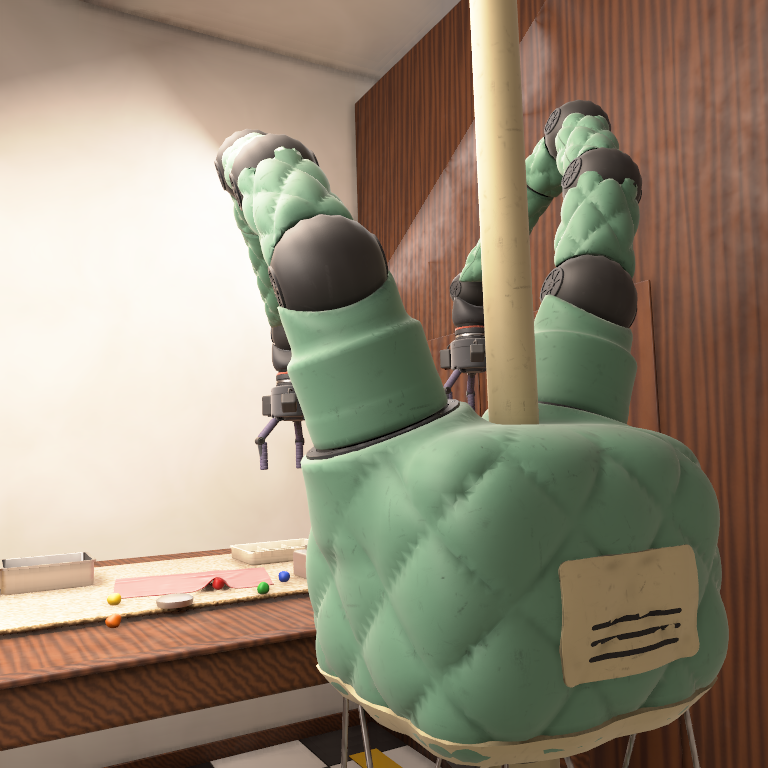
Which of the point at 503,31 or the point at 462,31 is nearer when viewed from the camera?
the point at 503,31

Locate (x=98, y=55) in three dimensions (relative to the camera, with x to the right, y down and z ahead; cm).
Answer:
(-91.8, -105.6, 225.4)

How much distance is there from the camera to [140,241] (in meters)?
2.262

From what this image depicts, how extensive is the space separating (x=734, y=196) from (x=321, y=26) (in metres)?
1.660

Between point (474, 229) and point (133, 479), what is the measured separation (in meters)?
1.287

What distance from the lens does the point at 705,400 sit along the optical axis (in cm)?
135.6

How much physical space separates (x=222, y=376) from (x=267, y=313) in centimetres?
120.3

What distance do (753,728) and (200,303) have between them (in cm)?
189.2

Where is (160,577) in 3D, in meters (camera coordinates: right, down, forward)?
(-0.457, 0.396, 1.434)

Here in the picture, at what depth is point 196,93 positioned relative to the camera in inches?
94.63

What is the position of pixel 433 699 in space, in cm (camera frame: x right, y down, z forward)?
(3.9, 25.1, 55.8)

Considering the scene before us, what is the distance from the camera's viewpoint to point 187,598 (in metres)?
1.158

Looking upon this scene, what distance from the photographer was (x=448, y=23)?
84.81 inches

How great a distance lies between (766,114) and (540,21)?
2.448 ft

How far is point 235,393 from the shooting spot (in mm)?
2368

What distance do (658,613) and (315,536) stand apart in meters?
0.328

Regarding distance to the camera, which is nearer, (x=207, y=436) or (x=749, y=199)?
(x=749, y=199)

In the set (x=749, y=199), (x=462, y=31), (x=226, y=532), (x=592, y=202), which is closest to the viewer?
(x=592, y=202)

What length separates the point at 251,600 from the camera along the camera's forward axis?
1.220m

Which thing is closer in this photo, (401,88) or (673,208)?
(673,208)

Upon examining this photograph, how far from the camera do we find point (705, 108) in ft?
4.493

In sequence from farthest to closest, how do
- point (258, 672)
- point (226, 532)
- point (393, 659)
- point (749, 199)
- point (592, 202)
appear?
point (226, 532) → point (749, 199) → point (258, 672) → point (592, 202) → point (393, 659)

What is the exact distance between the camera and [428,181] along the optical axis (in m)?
2.235
